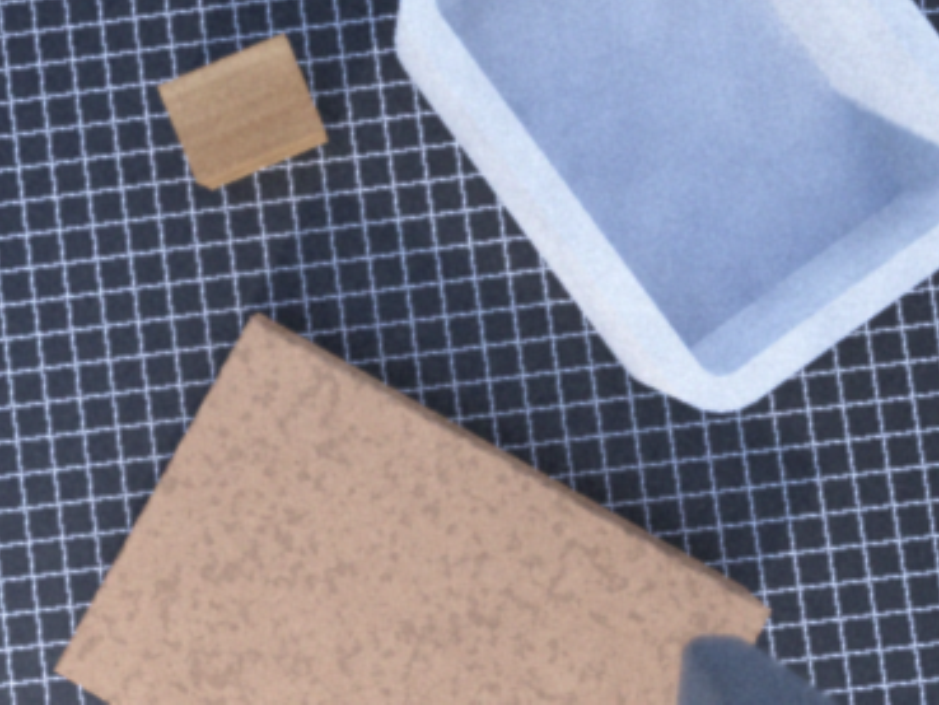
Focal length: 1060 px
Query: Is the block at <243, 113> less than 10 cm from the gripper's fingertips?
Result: No
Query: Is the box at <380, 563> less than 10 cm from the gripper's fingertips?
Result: No
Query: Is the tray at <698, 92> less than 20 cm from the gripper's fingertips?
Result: No
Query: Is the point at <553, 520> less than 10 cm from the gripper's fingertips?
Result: No
